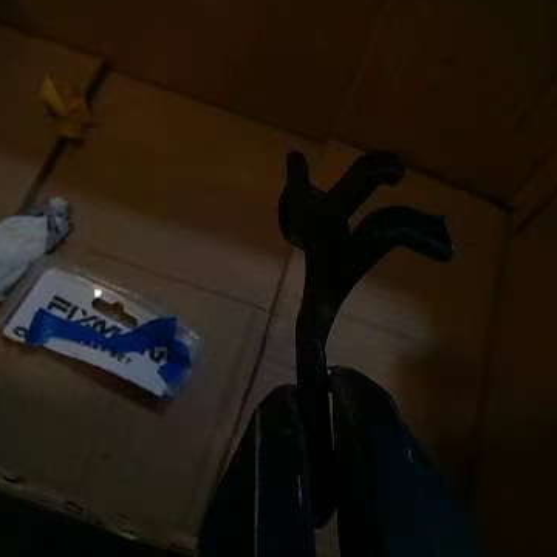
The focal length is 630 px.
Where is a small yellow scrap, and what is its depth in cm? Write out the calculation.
Position in the image: (65, 101)
Edges: (55, 81), (82, 138)
Size in pixels = sqrt((82 - 55)**2 + (138 - 81)**2) = 63 px
Physical size ~ 4.0 cm
Distance from the camera = focal length * physical size / size in pixels = 630 * 4.0 / 63 = 40.0 cm
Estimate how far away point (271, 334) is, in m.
0.351
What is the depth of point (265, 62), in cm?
37.3
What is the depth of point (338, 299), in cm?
11.4
